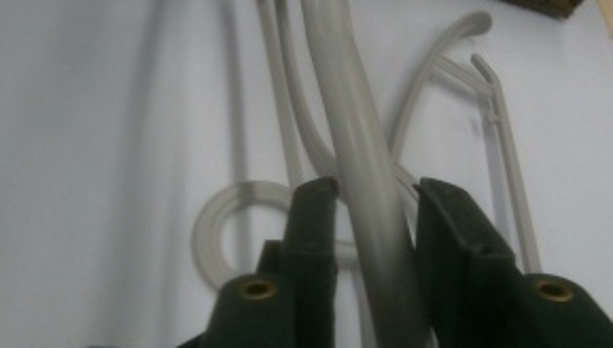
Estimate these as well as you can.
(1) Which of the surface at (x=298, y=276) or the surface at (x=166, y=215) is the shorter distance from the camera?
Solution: the surface at (x=298, y=276)
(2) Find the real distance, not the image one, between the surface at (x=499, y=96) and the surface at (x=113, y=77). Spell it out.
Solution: twenty-six centimetres
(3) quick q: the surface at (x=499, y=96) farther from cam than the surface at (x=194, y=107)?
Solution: yes
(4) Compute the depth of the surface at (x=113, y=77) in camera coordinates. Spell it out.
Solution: twenty-five centimetres
